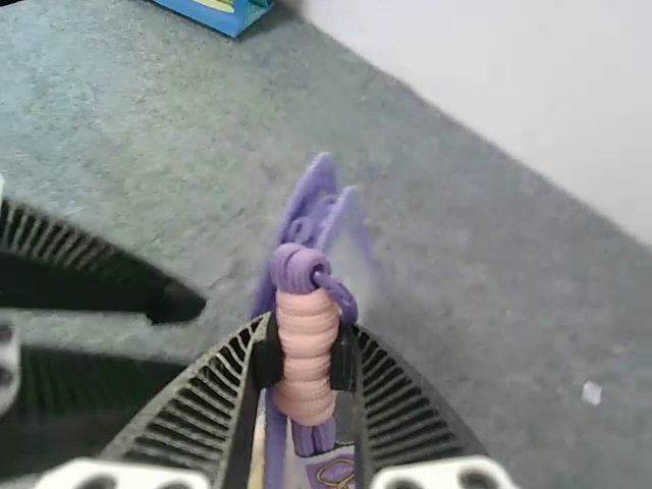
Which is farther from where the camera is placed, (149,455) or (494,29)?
(494,29)

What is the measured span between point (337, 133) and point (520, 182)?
179 mm

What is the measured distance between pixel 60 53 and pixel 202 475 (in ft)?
1.542

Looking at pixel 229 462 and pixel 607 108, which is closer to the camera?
pixel 229 462

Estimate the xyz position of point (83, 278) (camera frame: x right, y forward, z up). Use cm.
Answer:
(-7.7, 14.0, -1.0)

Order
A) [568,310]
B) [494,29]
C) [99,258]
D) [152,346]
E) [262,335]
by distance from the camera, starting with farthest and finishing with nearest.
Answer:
[494,29] → [568,310] → [152,346] → [99,258] → [262,335]

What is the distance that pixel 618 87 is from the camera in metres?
0.398

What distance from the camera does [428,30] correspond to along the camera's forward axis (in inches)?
19.31

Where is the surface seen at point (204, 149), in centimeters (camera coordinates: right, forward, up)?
(-11.4, 39.8, 8.3)

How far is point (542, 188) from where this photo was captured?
1.433ft

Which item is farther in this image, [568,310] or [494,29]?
[494,29]

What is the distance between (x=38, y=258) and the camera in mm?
132

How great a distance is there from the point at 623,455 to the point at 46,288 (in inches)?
14.69

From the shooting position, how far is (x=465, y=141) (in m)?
0.452

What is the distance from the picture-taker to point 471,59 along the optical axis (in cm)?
47.7

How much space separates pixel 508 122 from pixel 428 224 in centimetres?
15.9

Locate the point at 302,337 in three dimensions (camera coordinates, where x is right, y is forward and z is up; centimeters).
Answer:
(-0.9, 12.1, -2.4)

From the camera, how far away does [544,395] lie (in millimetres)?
339

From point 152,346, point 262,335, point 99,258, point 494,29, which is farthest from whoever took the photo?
point 494,29

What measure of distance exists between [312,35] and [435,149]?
0.613 feet

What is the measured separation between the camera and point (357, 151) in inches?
16.71

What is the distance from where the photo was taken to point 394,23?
1.676ft

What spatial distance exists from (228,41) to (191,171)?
167mm
